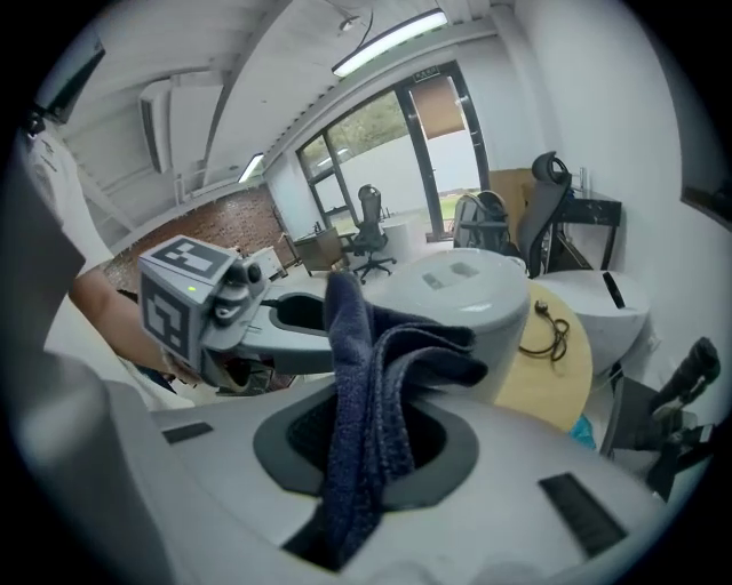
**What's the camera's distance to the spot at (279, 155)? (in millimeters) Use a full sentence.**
Along the camera's viewing axis, the spot at (279, 155) is 3005 millimeters out.

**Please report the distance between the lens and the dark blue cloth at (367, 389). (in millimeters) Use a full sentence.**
Seen from the camera, the dark blue cloth at (367, 389) lies at a depth of 69 millimeters.

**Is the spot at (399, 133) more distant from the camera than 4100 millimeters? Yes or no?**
no

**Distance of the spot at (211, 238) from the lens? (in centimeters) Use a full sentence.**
The distance between the lens and the spot at (211, 238) is 295.5 centimeters.

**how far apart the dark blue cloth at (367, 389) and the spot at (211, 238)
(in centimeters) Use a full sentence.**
The spot at (211, 238) lies at a distance from the dark blue cloth at (367, 389) of about 466.2 centimeters.

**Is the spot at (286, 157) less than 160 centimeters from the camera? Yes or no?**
no

